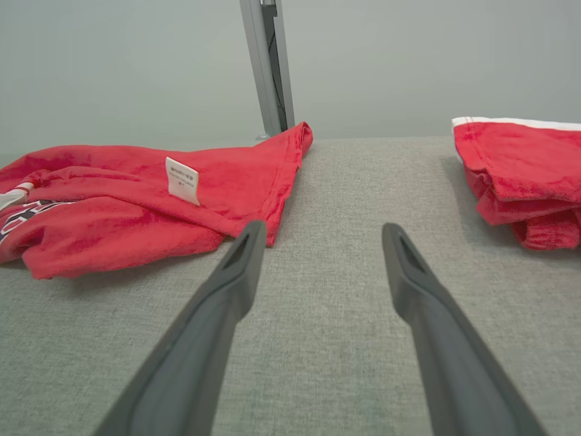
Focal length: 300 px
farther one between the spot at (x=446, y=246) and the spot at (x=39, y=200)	spot at (x=39, y=200)
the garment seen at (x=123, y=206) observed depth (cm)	21.7
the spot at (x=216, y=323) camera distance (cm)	7.2
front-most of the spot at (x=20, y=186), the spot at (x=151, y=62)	spot at (x=20, y=186)
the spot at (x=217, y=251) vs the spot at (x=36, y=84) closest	spot at (x=217, y=251)
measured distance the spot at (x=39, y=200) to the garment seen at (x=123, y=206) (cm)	8.4
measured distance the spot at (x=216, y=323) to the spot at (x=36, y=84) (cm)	89.2
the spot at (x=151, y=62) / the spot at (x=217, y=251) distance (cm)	58.2
